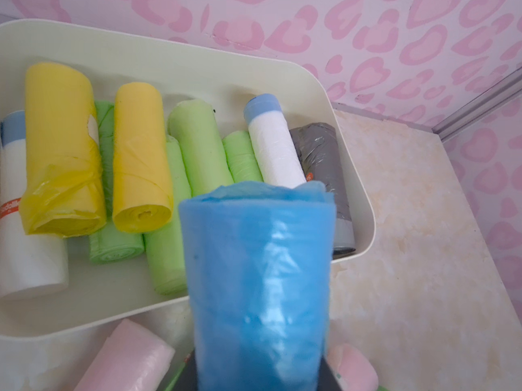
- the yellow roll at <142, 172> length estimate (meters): 0.133
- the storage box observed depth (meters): 0.246
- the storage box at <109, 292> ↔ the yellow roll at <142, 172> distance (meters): 0.112
